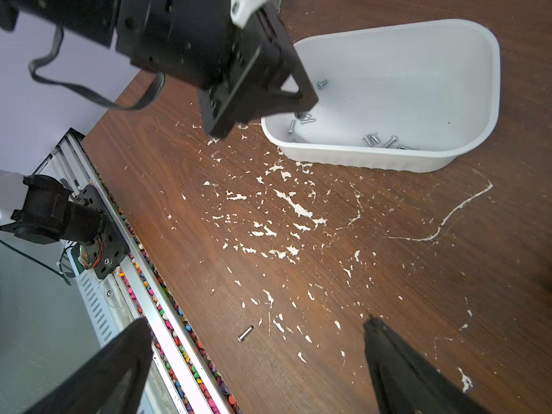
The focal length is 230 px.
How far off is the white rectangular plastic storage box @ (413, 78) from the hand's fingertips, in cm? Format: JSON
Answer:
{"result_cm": 37.4}
